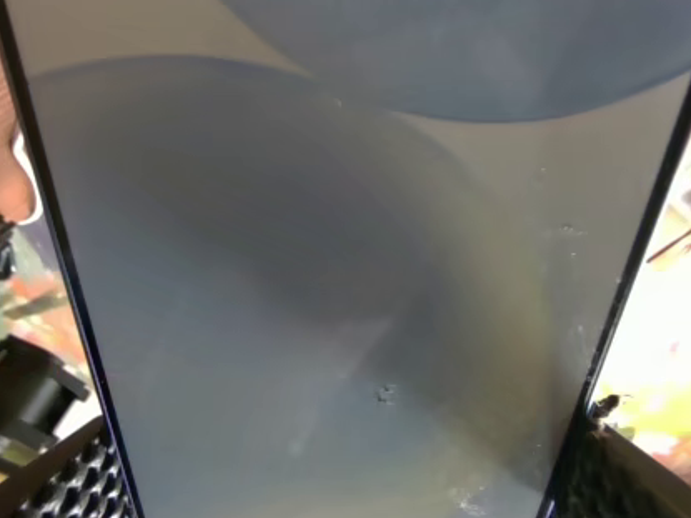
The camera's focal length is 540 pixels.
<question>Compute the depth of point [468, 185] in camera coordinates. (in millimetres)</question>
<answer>68 mm</answer>
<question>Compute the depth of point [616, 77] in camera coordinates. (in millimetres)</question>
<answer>62 mm</answer>
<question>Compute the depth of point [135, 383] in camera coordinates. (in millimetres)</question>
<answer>80 mm</answer>
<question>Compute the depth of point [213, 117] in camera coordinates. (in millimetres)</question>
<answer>64 mm</answer>
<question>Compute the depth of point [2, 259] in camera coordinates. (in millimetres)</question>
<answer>568 mm</answer>
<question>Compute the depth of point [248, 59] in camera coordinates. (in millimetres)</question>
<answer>61 mm</answer>
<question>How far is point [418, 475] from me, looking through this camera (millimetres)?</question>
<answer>90 mm</answer>
